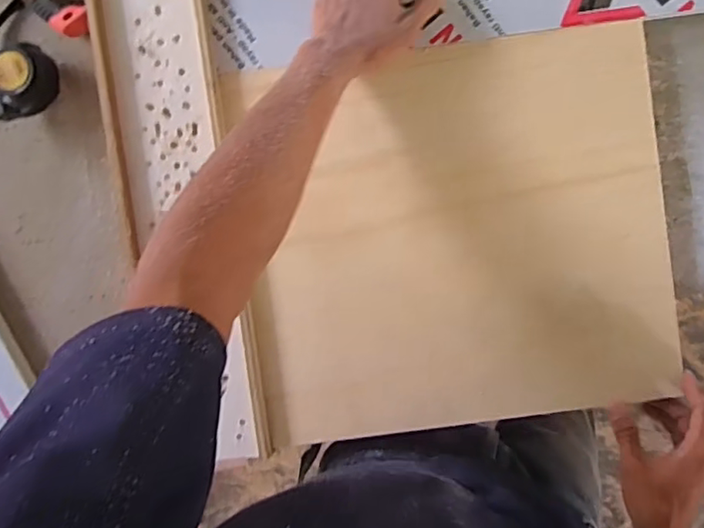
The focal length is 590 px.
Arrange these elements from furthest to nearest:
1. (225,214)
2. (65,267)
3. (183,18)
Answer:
(65,267) > (183,18) > (225,214)

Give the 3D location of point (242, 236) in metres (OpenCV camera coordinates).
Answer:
(-0.072, -0.020, 0.411)

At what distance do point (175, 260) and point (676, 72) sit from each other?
19.47 inches

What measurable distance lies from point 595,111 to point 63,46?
531 millimetres

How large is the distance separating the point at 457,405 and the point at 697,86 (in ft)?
1.306

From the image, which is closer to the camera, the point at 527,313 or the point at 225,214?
the point at 225,214

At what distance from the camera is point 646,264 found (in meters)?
0.541

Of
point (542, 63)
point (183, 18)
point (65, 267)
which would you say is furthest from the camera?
point (65, 267)

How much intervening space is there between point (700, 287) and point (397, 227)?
0.312m

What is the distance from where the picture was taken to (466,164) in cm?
55.3

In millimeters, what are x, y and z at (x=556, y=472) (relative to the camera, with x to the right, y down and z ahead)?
(238, 239, 673)

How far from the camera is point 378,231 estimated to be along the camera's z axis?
1.882 ft

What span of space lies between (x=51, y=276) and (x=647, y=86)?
0.626 meters

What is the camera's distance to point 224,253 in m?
0.397

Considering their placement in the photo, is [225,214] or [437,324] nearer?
[225,214]

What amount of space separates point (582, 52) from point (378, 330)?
0.335m

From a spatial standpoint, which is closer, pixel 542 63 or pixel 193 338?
pixel 193 338

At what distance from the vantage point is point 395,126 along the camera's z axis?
54.5 cm

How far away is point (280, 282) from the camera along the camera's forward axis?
1.929 feet

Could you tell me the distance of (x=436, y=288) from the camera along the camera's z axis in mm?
579

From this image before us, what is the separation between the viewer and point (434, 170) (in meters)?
0.557

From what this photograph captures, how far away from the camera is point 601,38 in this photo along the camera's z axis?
1.710 feet

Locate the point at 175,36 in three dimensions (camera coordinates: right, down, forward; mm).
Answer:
(-170, -225, 586)
